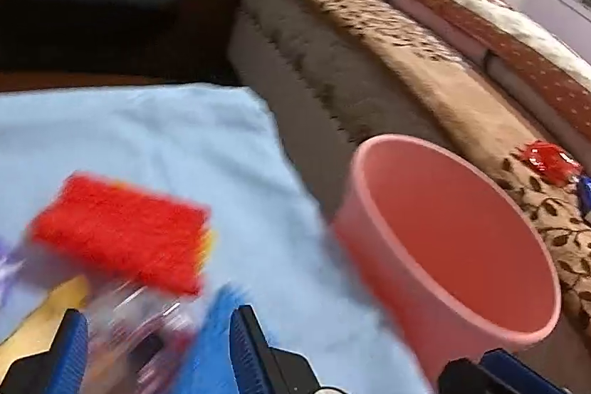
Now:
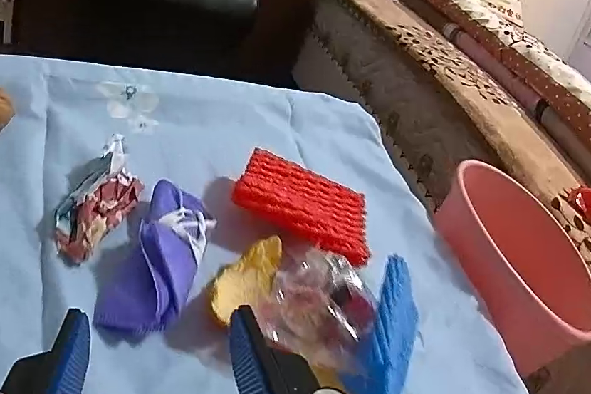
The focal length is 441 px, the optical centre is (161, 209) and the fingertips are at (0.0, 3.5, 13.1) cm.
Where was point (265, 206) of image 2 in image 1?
[64, 245]
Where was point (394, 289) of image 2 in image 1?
[209, 332]
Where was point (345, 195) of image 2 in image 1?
[179, 215]
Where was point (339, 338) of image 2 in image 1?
out of view
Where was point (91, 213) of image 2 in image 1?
out of view
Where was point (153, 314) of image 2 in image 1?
out of view
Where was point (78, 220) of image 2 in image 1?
out of view
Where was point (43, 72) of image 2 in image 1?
out of view
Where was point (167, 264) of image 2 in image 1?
out of view
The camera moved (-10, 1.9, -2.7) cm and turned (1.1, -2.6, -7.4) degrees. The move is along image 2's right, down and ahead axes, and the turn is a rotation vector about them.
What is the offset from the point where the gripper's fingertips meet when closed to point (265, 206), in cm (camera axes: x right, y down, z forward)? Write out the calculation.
Match in image 1: (64, 245)
Lens distortion: small
Corrected for the turn = (64, 245) rotated by (-1.1, 2.6, 7.4) degrees = (80, 242)
Parallax in x = 80 − 265 = -185 px
Pixels from centre = 80 − 161 = -81 px
Depth = (focal length × move right − pixels from centre × move ahead) ÷ parallax = (441 × (-10) − (-81) × (-2.7)) ÷ (-185) = (-4410 − 218.7) ÷ (-185) = -4628.7 ÷ (-185) = 25.0 cm
Right of the camera = (x − centre x) × depth ÷ focal length = (265 − 161) × 25.0 ÷ 441 = 5.9 cm
Down from the camera = (y − centre y) × depth ÷ focal length = (206 − 209) × 25.0 ÷ 441 = -0.2 cm
From the fingertips = (right, down, depth) − fingertips = (5.9, -0.2, 25.0) − (0.0, 3.5, 13.1) = (5.9, -3.7, 11.9) cm
Between the fingers? no
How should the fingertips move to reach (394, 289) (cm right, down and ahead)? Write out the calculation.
Match in image 1: (209, 332)
Lens distortion: too large to triangulate
Depth ≈ 20.9 cm
Right of the camera ≈ 12.5 cm
Down from the camera ≈ 4.3 cm
From the fingertips = (right, down, depth) − fingertips = (12.5, 4.3, 20.9) − (0.0, 3.5, 13.1) = (12.5, 0.8, 7.8) cm
Between the fingers? no
